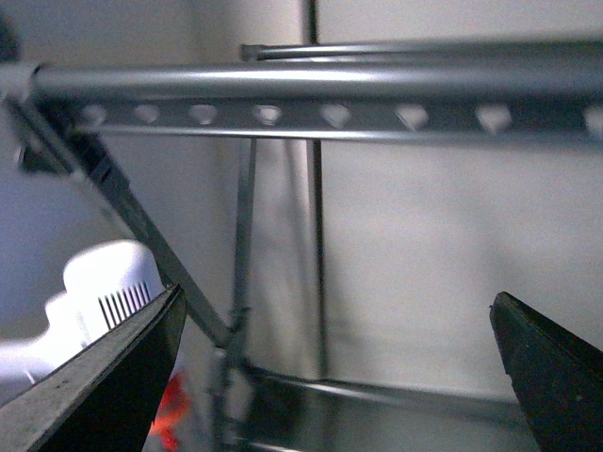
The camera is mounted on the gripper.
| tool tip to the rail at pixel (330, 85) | 195 millimetres |
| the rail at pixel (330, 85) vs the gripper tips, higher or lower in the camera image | higher |
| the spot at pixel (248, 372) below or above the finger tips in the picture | below |
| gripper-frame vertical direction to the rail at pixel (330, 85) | up |
